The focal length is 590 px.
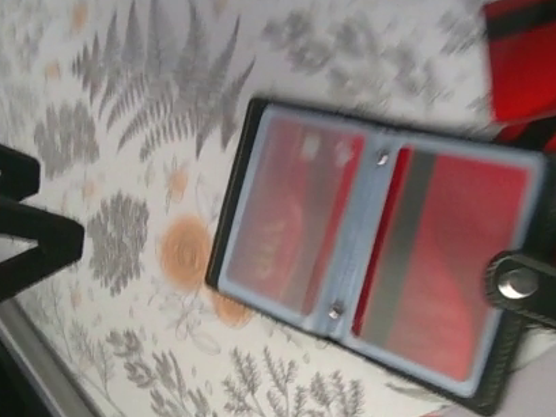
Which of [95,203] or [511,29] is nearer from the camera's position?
[511,29]

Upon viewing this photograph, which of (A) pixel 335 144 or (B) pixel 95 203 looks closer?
(A) pixel 335 144

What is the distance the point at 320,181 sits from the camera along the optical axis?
27.2 centimetres

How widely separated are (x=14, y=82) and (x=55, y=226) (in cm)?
29.6

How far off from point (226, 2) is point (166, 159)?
0.094 m

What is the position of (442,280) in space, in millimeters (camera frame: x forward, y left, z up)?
(237, -66, -29)

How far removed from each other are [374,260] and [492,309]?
0.170 ft

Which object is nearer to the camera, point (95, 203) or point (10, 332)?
point (95, 203)

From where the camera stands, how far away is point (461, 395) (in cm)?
23.0

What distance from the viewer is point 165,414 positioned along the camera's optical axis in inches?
12.80

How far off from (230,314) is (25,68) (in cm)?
26.0

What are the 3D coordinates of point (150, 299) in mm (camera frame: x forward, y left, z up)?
(339, 76, -54)

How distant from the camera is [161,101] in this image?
1.144 ft

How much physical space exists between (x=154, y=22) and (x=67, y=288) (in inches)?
7.12

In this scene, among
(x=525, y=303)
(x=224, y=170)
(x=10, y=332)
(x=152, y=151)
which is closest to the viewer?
(x=525, y=303)

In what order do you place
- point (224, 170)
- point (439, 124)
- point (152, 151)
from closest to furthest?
point (439, 124) < point (224, 170) < point (152, 151)

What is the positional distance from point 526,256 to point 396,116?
0.302ft

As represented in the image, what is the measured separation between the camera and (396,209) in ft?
0.821

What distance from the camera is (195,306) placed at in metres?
0.321

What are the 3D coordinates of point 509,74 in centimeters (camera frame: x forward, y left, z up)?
(24.0, -9.1, 5.3)

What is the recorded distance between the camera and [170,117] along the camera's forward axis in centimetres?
34.3

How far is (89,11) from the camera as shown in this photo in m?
0.394

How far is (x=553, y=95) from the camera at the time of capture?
0.230m
